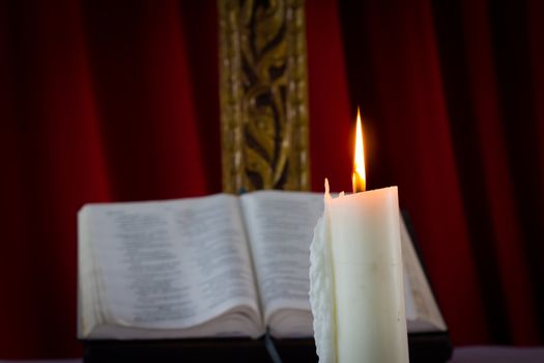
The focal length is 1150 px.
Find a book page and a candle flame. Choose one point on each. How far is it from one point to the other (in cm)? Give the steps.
Book page: at (171, 261), depth ≈ 104.7 cm
Candle flame: at (359, 159), depth ≈ 62.8 cm
Difference across the image ≈ 16.4 cm
Depth difference = 104.7 - 62.8 = 41.9 cm
Total distance = √(difference across the image² + depth difference²) = √(16.4² + 41.9²) = 45.0 cm
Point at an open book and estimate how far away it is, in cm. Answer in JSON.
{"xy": [211, 269], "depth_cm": 103.2}
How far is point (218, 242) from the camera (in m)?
1.057
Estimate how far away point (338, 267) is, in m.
0.605
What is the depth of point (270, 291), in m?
0.994
